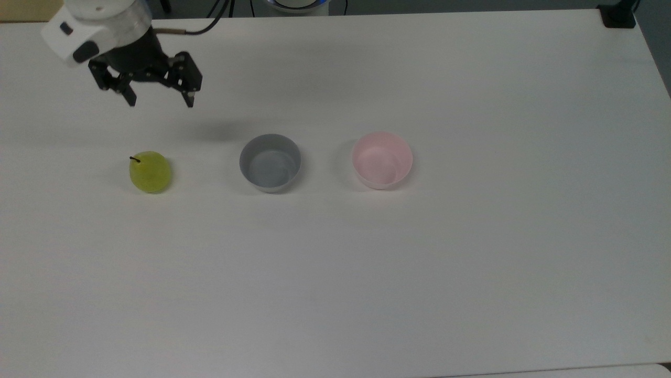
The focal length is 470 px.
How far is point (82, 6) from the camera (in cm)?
52.5
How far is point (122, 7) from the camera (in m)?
0.545
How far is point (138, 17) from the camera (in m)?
0.568
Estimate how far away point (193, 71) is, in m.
0.684
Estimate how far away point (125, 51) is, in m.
0.597
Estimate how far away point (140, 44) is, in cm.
60.2
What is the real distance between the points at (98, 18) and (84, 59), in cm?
5.7
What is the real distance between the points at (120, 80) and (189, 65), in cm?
10.4
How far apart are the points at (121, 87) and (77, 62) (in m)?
0.141
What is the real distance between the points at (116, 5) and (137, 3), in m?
0.030
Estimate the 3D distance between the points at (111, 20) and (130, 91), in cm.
20.5
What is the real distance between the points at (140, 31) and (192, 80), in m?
0.114
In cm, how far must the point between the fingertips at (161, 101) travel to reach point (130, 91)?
4.8
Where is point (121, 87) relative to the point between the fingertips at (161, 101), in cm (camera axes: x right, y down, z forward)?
-4.1, -1.1, -5.1
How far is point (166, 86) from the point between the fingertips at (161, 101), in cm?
7.1
